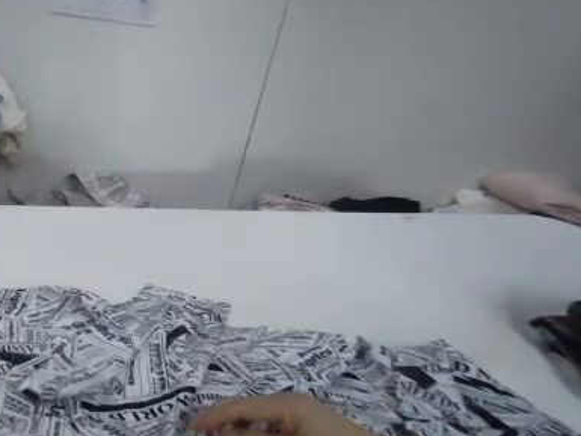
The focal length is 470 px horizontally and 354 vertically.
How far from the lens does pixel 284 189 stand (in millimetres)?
1819

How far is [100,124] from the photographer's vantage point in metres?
1.384

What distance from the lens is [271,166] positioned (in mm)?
1728

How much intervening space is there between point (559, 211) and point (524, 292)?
1.449 metres

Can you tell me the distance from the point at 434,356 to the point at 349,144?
133.0 cm

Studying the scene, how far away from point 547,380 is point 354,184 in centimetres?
135.6

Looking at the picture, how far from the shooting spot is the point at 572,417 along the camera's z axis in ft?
2.017

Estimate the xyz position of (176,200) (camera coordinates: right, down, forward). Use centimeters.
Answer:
(-37.7, -8.6, 163.2)

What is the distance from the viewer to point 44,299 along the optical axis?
0.523 m

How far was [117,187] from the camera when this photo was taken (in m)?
1.471

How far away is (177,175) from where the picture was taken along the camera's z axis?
5.183 ft

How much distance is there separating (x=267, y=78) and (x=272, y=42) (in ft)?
0.406

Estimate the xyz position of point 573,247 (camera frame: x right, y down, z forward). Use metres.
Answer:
(0.442, 0.074, 1.074)

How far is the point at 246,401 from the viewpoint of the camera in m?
0.361

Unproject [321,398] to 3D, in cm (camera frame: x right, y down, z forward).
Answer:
(2.7, 23.4, 49.7)

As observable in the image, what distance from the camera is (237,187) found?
67.59 inches

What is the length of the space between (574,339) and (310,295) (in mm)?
280
